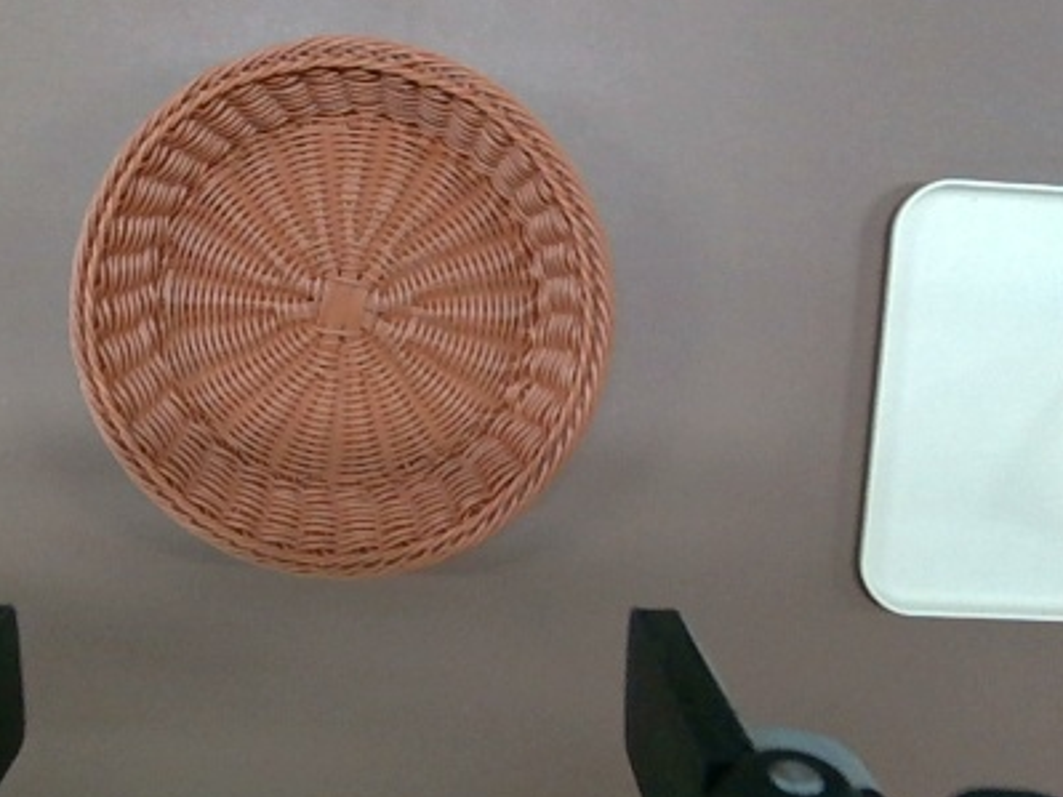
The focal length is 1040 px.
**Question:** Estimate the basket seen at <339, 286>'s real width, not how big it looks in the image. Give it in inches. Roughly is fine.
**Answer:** Around 11 inches

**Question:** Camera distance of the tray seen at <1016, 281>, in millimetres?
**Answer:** Around 620 millimetres

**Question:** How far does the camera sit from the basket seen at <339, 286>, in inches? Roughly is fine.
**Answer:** Around 24 inches

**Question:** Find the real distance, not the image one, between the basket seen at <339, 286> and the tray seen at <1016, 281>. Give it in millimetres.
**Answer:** Around 407 millimetres

